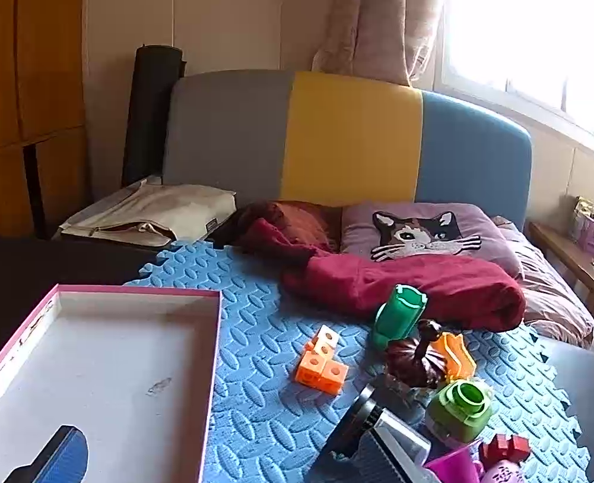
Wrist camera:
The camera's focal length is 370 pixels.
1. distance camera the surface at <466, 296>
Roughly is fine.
401 millimetres
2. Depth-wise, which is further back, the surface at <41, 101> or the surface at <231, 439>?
The surface at <41, 101>
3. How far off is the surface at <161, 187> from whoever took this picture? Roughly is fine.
905 millimetres
